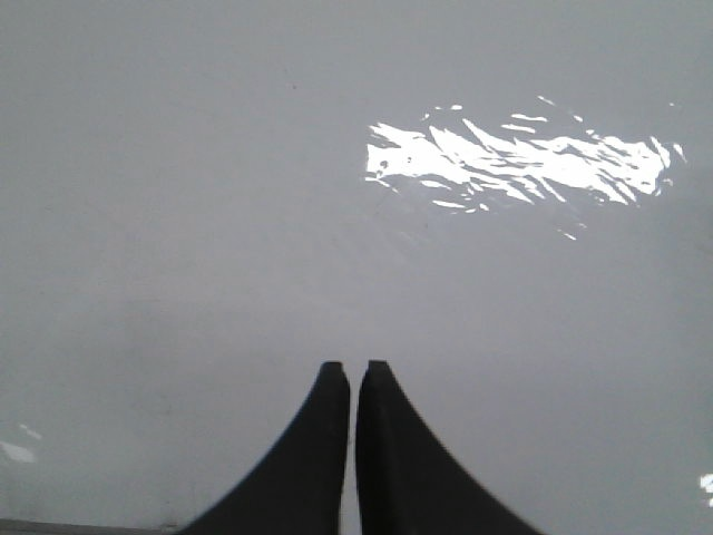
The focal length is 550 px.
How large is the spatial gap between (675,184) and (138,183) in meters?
0.219

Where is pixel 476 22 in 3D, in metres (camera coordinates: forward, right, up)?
(0.245, 0.053, 0.099)

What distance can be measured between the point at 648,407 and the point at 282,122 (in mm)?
180

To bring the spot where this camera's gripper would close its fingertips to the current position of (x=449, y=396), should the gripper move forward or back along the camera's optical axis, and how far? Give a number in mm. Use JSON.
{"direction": "forward", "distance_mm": 90}

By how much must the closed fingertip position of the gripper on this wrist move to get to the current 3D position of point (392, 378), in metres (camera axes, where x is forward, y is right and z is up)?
(-0.012, 0.007, 0.008)

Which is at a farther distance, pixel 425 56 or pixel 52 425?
pixel 425 56

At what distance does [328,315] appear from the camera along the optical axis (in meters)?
0.212

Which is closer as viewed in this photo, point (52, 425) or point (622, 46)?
point (52, 425)

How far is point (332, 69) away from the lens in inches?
9.30

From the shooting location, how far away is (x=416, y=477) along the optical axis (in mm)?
73

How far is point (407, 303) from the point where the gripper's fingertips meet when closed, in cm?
10.1

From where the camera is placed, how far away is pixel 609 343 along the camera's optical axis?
0.694 ft

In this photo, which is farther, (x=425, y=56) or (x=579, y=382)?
(x=425, y=56)

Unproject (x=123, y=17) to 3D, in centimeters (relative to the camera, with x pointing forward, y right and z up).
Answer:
(23.8, -10.0, 9.8)

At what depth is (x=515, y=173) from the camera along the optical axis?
0.752ft

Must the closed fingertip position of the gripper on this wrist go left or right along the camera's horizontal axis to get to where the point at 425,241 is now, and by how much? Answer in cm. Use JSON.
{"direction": "right", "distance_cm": 2.8}

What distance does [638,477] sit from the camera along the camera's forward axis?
200 mm

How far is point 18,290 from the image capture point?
210mm

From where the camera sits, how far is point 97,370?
0.204m

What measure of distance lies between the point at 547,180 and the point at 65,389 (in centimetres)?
20.4

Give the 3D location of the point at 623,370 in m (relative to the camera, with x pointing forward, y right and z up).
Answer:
(0.209, 0.100, -0.047)

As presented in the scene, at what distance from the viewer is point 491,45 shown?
0.797ft

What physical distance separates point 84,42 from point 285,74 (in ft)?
0.281

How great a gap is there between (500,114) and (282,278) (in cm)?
11.5

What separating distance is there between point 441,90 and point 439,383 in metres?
0.122
